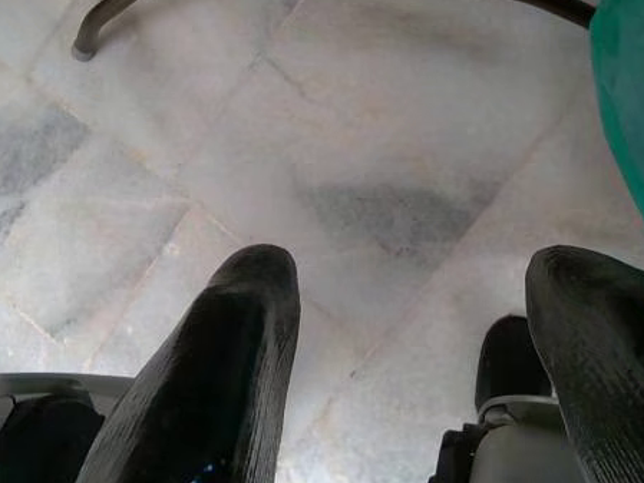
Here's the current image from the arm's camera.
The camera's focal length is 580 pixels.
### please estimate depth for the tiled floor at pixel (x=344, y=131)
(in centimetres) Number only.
65.4

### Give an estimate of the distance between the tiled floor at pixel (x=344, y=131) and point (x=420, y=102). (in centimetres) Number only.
9.0

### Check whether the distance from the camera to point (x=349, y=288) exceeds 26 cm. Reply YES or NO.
YES.

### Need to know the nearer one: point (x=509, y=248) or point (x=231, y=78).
point (x=509, y=248)

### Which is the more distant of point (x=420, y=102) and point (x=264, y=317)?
point (x=420, y=102)

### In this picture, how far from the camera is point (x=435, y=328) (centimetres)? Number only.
61.4

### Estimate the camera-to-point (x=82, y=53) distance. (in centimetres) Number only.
75.0

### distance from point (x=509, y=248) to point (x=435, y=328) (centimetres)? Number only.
11.5

